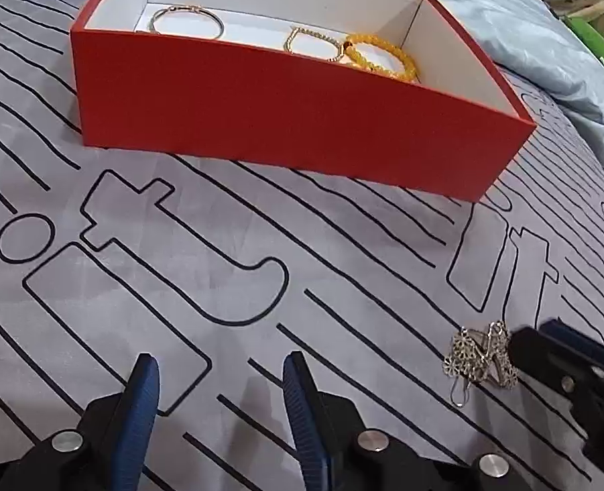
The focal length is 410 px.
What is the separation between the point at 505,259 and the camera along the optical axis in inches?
8.80

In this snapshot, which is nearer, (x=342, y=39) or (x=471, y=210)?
(x=471, y=210)

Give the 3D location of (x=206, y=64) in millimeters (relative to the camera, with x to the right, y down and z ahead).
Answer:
(-35, -72, 150)

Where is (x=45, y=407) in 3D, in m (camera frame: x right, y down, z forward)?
(-0.084, 0.056, 0.112)

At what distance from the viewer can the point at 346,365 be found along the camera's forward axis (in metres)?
0.159

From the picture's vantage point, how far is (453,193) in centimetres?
23.3

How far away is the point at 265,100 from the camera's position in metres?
0.169

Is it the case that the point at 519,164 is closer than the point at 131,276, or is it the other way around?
the point at 131,276

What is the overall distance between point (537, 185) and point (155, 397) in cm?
30.2

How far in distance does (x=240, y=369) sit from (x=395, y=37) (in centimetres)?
31.1

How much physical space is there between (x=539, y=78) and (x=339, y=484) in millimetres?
529

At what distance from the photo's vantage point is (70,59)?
0.683 ft

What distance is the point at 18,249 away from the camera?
137 millimetres

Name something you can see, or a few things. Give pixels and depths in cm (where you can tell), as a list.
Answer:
- gold bead bracelet [309, 41]
- yellow bead bracelet [383, 56]
- red box [285, 121]: 18.0 cm
- thin gold bangle [186, 20]

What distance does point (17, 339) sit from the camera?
0.392ft

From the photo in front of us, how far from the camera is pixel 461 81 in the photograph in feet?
0.842

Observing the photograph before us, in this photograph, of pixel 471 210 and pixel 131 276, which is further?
pixel 471 210

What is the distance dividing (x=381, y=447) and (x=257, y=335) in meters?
0.084
